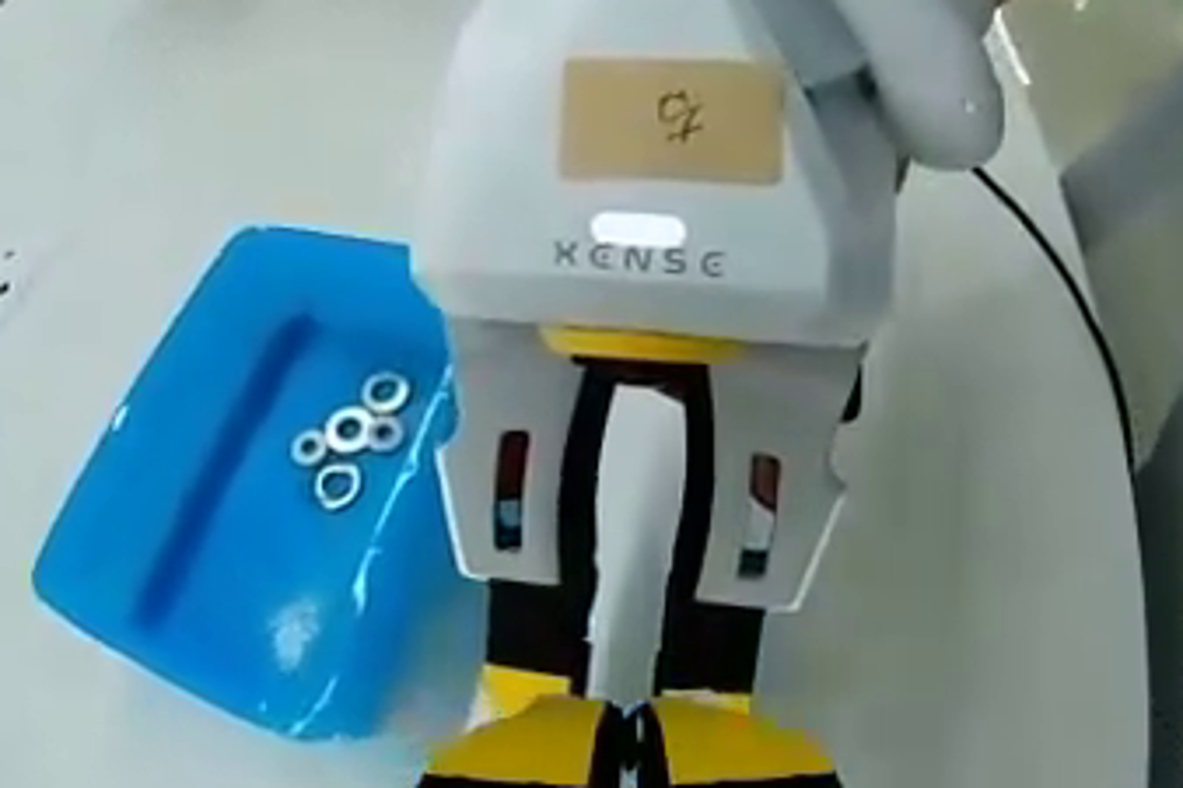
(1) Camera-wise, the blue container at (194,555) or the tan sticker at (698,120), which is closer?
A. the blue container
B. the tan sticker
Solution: B
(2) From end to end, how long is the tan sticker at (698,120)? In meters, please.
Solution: 0.025 meters.
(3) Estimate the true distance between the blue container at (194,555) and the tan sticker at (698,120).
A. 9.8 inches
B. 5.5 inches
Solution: A
